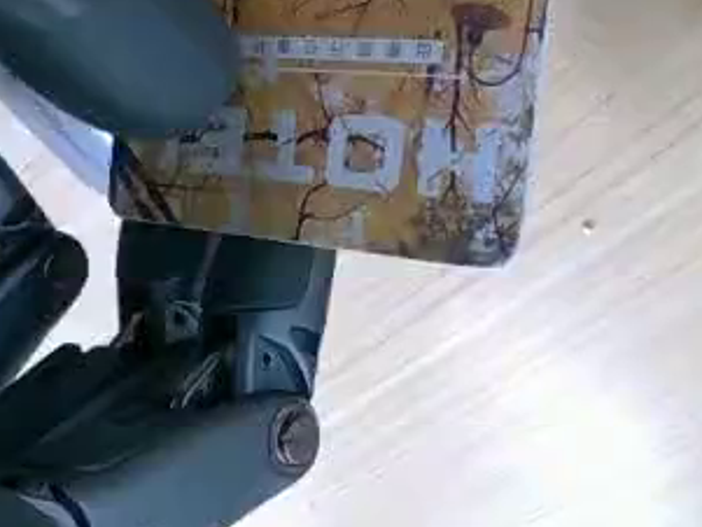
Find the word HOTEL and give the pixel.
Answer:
(369,152)

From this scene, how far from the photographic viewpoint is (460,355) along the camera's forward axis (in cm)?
28.2

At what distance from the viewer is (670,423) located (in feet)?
1.119

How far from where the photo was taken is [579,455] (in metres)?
0.343

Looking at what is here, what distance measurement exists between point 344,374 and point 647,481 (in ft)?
0.485

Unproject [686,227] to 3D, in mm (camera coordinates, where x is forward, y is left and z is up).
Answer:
(269, -84, 10)

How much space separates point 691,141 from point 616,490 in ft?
0.539

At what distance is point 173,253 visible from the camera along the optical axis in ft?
0.444

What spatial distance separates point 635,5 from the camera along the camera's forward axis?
0.697 feet

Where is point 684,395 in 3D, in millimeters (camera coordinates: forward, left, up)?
(331, -102, -40)

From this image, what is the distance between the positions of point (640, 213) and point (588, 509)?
0.152 meters

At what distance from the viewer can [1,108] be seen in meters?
0.184

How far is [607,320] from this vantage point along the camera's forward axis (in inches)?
11.40

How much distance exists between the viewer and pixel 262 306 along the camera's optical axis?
133 millimetres
